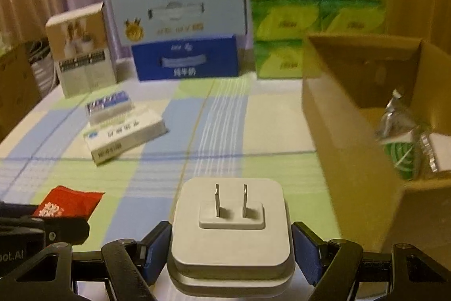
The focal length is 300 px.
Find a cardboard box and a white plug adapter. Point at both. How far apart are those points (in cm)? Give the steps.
Cardboard box: at (193, 6), depth ~ 51.5 cm
White plug adapter: at (231, 246), depth ~ 11.9 cm
Difference across the image ~ 33.3 cm
Depth difference = 51.5 - 11.9 = 39.6 cm
Total distance = sqrt(difference across the image**2 + depth difference**2) = sqrt(33.3**2 + 39.6**2) = 51.7 cm
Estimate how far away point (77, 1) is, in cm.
133.2
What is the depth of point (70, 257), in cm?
7.6
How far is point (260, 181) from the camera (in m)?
0.145
